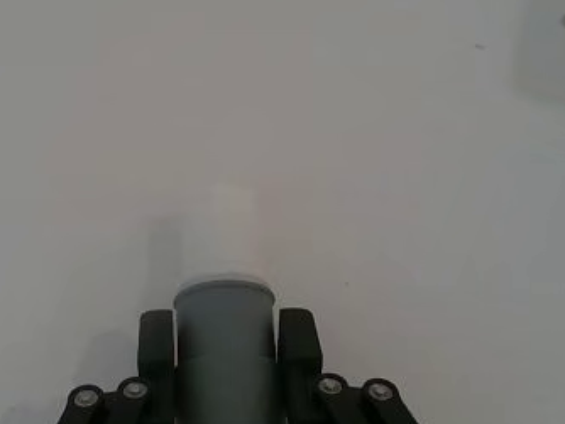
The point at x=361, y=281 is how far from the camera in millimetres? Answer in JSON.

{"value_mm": 180}

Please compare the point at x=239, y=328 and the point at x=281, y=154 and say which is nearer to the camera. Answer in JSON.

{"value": "point at x=239, y=328"}

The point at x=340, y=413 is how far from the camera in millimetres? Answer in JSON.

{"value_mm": 143}

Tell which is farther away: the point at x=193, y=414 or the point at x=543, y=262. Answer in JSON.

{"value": "point at x=543, y=262"}

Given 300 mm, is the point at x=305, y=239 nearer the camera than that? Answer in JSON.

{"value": true}

